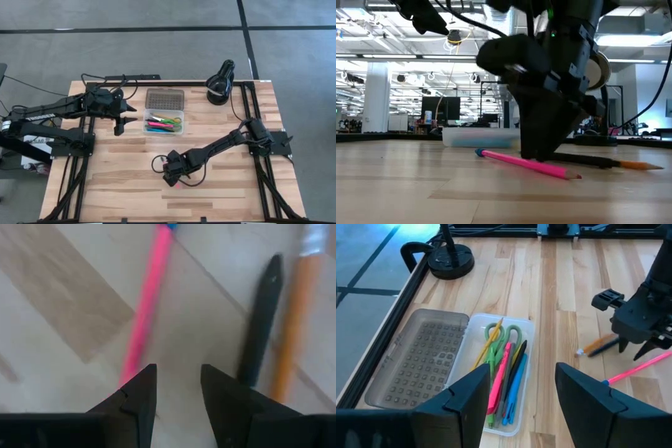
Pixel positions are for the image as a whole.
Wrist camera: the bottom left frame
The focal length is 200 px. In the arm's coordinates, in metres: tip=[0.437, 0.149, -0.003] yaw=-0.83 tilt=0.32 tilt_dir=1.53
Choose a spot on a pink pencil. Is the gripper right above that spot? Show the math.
Pink pencil: pixel (145, 298)
Spot straight below the gripper: (181, 368)
Offset right in the image ≈ -0.021 m
Offset up in the image ≈ 0.039 m
Image right, in the arm's axes = (cos(yaw), sin(yaw)) = (cos(-0.83), sin(-0.83)) = (0.675, -0.738)
Image up, in the arm's axes = (-sin(yaw), cos(yaw)) = (0.738, 0.675)
Move = offset right · image right + offset up · image up = -0.021 · (0.675, -0.738) + 0.039 · (0.738, 0.675) = (0.015, 0.042) m
Target = tip + move = (0.437, 0.149) + (0.015, 0.042) = (0.452, 0.191) m
Distance to move = √(0.015² + 0.042²) = 0.045 m
Lined up (within 0.02 m)? 0.045 ≥ 0.02, so no
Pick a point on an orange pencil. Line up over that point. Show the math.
Orange pencil: pixel (297, 317)
Spot straight below the gripper: (181, 368)
Offset right in the image ≈ 0.057 m
Offset up in the image ≈ 0.029 m
Image right, in the arm's axes = (cos(yaw), sin(yaw)) = (cos(-0.83), sin(-0.83)) = (0.675, -0.738)
Image up, in the arm's axes = (-sin(yaw), cos(yaw)) = (0.738, 0.675)
Move = offset right · image right + offset up · image up = 0.057 · (0.675, -0.738) + 0.029 · (0.738, 0.675) = (0.060, -0.022) m
Target = tip + move = (0.437, 0.149) + (0.060, -0.022) = (0.497, 0.127) m
Distance to move = √(0.060² + (-0.022)²) = 0.064 m
Lined up before moving (within 0.02 m)? 0.064 ≥ 0.02, so no
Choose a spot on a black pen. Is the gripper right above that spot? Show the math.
Black pen: pixel (261, 317)
Spot straight below the gripper: (181, 368)
Offset right in the image ≈ 0.040 m
Offset up in the image ≈ 0.029 m
Image right, in the arm's axes = (cos(yaw), sin(yaw)) = (cos(-0.83), sin(-0.83)) = (0.675, -0.738)
Image up, in the arm's axes = (-sin(yaw), cos(yaw)) = (0.738, 0.675)
Move = offset right · image right + offset up · image up = 0.040 · (0.675, -0.738) + 0.029 · (0.738, 0.675) = (0.048, -0.010) m
Target = tip + move = (0.437, 0.149) + (0.048, -0.010) = (0.485, 0.139) m
Distance to move = √(0.048² + (-0.010)²) = 0.049 m
Lined up (within 0.02 m)? 0.049 ≥ 0.02, so no
